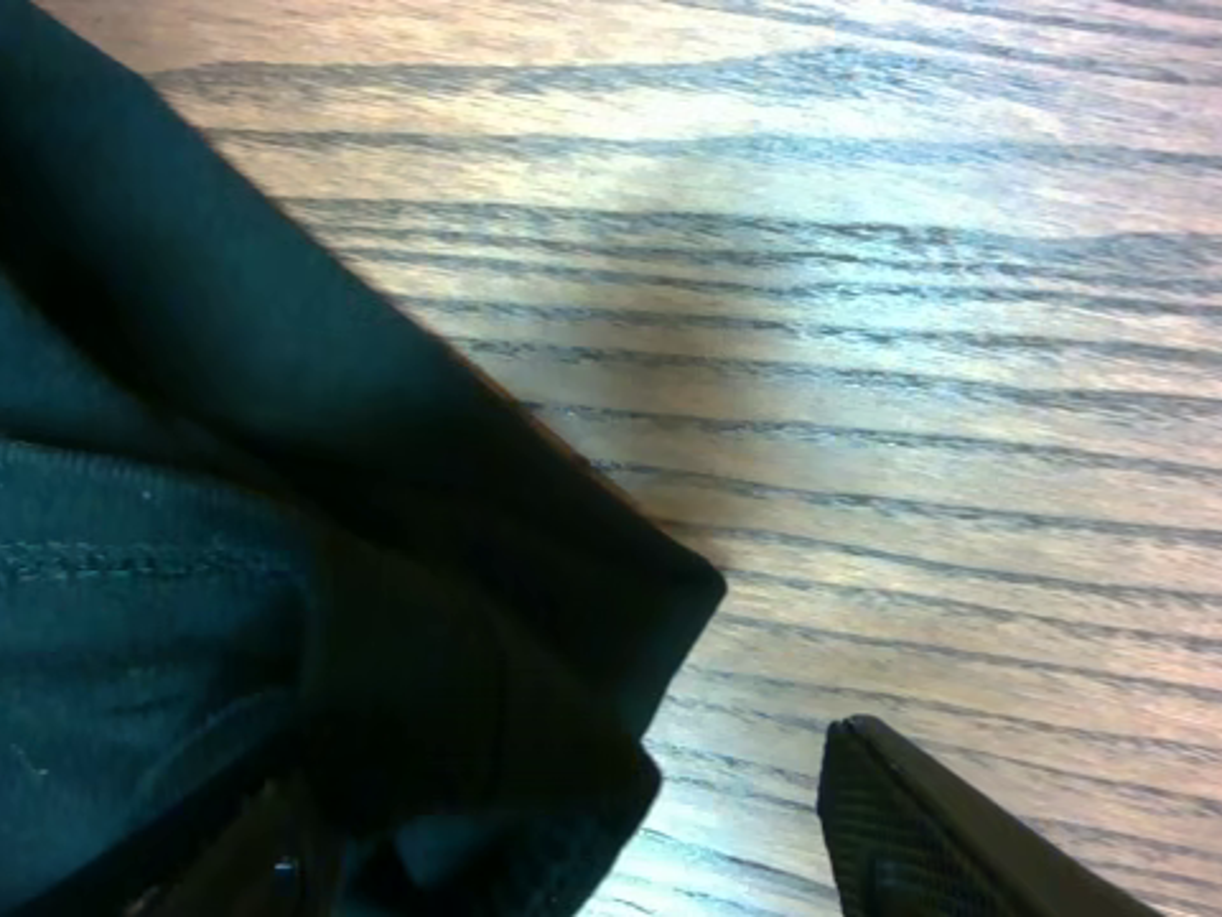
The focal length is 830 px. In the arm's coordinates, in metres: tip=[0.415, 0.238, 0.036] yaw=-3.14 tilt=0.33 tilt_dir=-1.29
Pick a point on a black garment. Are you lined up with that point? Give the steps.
Black garment: pixel (179, 526)
Going straight down, the gripper lands at: (593, 700)
Error right in the picture ≈ -0.065 m
Error up in the picture ≈ 0.020 m
Picture right, in the arm's axes = (cos(yaw), sin(yaw)) = (cos(-3.14), sin(-3.14)) = (-1.000, -0.002)
Picture up, in the arm's axes = (-sin(yaw), cos(yaw)) = (0.002, -1.000)
Move = error right × picture right + error up × picture up = -0.065 × (-1.000, -0.002) + 0.020 × (0.002, -1.000) = (0.065, -0.020) m
New position = tip + move = (0.415, 0.238) + (0.065, -0.020) = (0.480, 0.218) m
Distance to move = √(0.065² + (-0.020)²) = 0.068 m
Lined up (within 0.02 m)? 0.068 ≥ 0.02, so no
